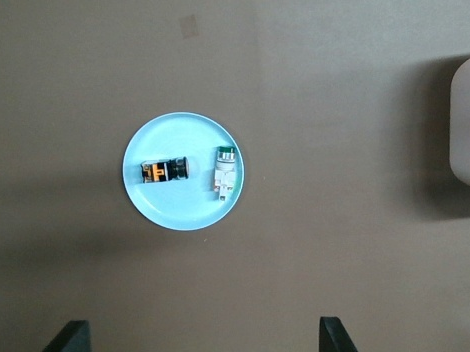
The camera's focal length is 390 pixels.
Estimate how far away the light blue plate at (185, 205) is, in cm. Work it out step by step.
Physical span ≈ 18.4 cm
Opposite edges: (140, 128), (225, 213)
Span in the image = √((225 - 140)² + (213 - 128)²) = 120 px
Depth = focal length × physical span / span in the image = 390 × 18.4 / 120 = 59.8 cm
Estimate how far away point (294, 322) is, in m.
0.67
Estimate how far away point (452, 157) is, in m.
0.59
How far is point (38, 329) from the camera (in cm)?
67.1
